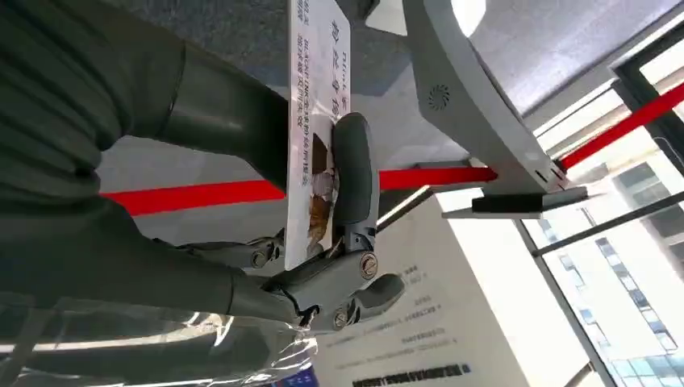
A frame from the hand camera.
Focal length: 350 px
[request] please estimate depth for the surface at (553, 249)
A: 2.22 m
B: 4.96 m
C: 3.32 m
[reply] C
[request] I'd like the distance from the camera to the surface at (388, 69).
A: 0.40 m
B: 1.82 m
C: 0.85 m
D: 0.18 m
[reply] B
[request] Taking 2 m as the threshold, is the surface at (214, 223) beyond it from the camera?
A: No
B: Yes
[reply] B
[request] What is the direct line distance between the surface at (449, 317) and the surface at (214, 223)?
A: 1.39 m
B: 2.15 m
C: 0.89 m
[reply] B
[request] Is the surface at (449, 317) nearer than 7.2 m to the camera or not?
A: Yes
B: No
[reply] A
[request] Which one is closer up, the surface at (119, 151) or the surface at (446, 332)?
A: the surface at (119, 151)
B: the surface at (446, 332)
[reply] A
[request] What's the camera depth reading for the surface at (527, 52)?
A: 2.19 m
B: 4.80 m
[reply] A
